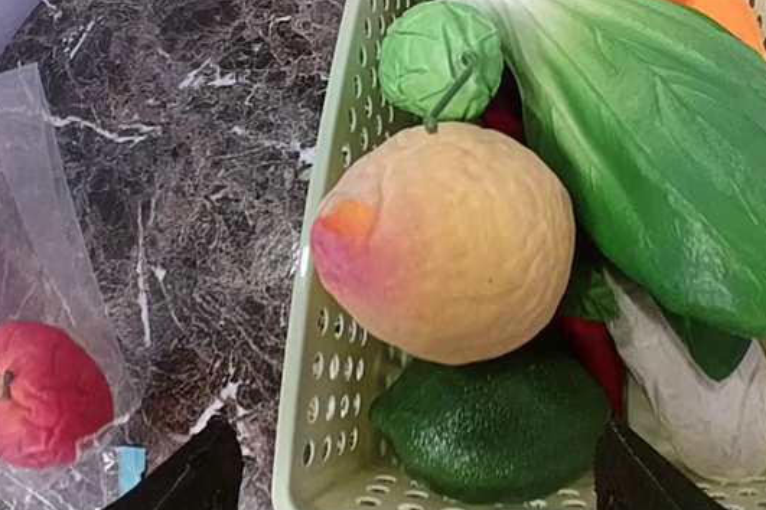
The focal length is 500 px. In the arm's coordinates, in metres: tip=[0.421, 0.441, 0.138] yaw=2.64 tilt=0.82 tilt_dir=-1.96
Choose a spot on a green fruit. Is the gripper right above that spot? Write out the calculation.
Green fruit: pixel (502, 431)
Spot straight below the gripper: (440, 430)
Offset right in the image ~ 0.020 m
Offset up in the image ~ -0.001 m
Image right, in the arm's axes = (cos(yaw), sin(yaw)) = (cos(2.64), sin(2.64)) = (-0.877, 0.481)
Image up, in the arm's axes = (-sin(yaw), cos(yaw)) = (-0.481, -0.877)
Move = offset right * image right + offset up * image up = 0.020 * (-0.877, 0.481) + (-0.001) * (-0.481, -0.877) = (-0.017, 0.010) m
New position = tip + move = (0.421, 0.441) + (-0.017, 0.010) = (0.404, 0.451) m
Length of the move = sqrt((-0.017)**2 + 0.010**2) = 0.01972 m
Lined up (within 0.02 m)? 0.01972 < 0.02, so yes
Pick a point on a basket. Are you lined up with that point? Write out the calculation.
Basket: pixel (341, 493)
Spot straight below the gripper: (440, 430)
Offset right in the image ~ -0.034 m
Offset up in the image ~ -0.025 m
Image right, in the arm's axes = (cos(yaw), sin(yaw)) = (cos(2.64), sin(2.64)) = (-0.877, 0.481)
Image up, in the arm's axes = (-sin(yaw), cos(yaw)) = (-0.481, -0.877)
Move = offset right * image right + offset up * image up = -0.034 * (-0.877, 0.481) + (-0.025) * (-0.481, -0.877) = (0.042, 0.006) m
New position = tip + move = (0.421, 0.441) + (0.042, 0.006) = (0.463, 0.447) m
Length of the move = sqrt(0.042**2 + 0.006**2) = 0.042 m
Lined up (within 0.02 m)? 0.042 >= 0.02, so no
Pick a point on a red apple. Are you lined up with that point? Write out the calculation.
Red apple: pixel (41, 396)
Spot straight below the gripper: (440, 430)
Offset right in the image ~ -0.155 m
Offset up in the image ~ -0.004 m
Image right, in the arm's axes = (cos(yaw), sin(yaw)) = (cos(2.64), sin(2.64)) = (-0.877, 0.481)
Image up, in the arm's axes = (-sin(yaw), cos(yaw)) = (-0.481, -0.877)
Move = offset right * image right + offset up * image up = -0.155 * (-0.877, 0.481) + (-0.004) * (-0.481, -0.877) = (0.138, -0.071) m
New position = tip + move = (0.421, 0.441) + (0.138, -0.071) = (0.559, 0.370) m
Length of the move = sqrt(0.138**2 + (-0.071)**2) = 0.155 m
Lined up (within 0.02 m)? 0.155 >= 0.02, so no
